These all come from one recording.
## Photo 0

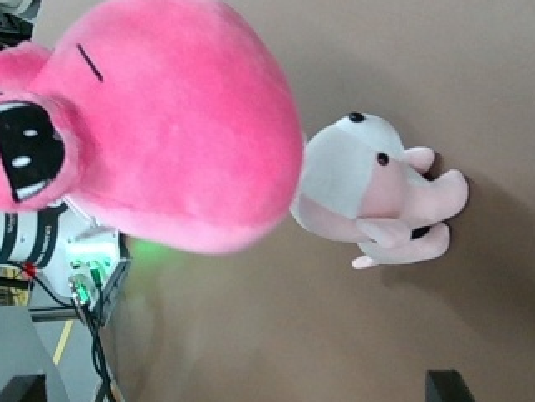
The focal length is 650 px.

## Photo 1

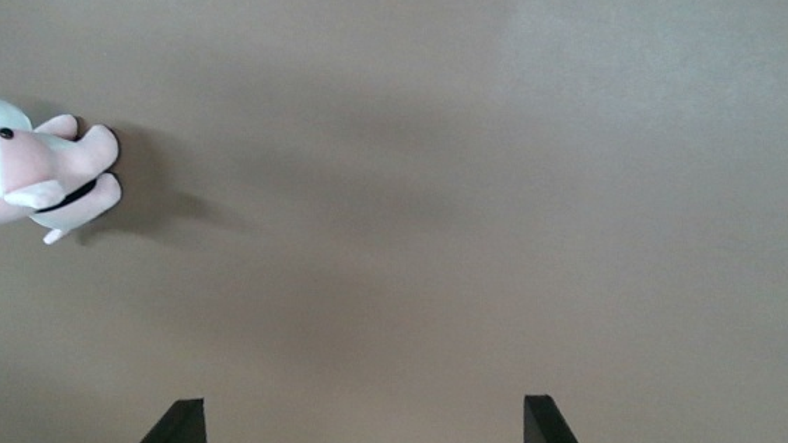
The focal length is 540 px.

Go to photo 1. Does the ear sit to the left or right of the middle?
Left.

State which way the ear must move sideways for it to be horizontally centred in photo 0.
Left.

